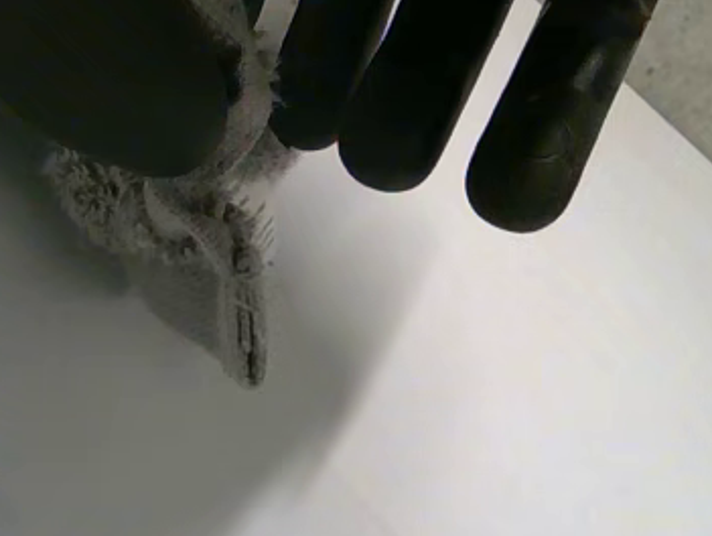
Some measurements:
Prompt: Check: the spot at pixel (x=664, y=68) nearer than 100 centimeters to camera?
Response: yes

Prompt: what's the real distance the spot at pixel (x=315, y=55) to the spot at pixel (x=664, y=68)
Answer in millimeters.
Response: 549 millimeters

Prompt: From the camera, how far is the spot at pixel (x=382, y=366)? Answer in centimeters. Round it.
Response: 20 centimeters

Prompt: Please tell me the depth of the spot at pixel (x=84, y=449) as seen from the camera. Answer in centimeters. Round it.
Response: 13 centimeters

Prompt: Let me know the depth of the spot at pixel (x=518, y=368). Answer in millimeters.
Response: 235 millimeters

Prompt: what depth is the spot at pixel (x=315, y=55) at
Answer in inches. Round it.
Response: 6 inches

